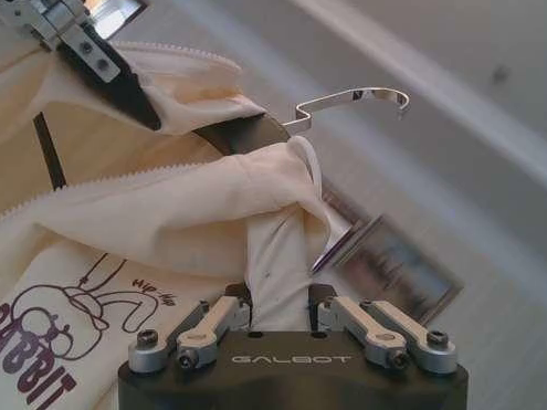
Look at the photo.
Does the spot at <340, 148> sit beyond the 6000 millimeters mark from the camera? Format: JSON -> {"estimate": false}
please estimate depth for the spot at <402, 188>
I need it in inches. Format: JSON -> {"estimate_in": 124.0}
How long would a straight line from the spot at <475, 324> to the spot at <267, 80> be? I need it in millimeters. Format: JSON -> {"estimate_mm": 2305}
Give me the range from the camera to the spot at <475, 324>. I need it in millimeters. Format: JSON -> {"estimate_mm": 2819}
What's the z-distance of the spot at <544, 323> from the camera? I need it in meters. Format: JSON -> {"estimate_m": 2.789}
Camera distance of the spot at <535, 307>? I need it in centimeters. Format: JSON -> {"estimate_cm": 281.5}
